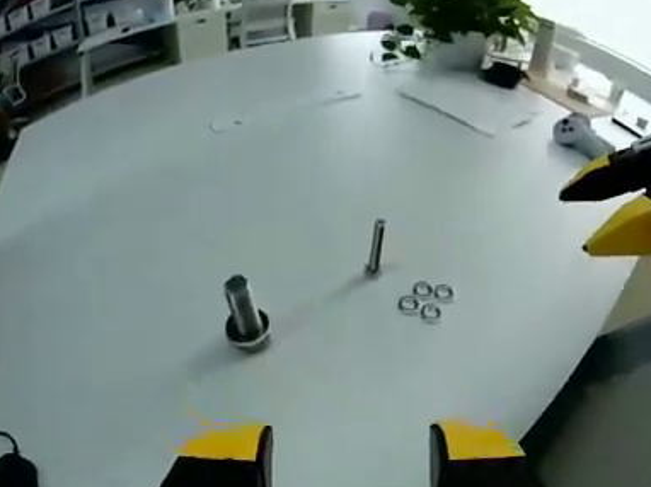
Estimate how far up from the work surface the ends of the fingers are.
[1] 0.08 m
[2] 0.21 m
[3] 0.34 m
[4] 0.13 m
4
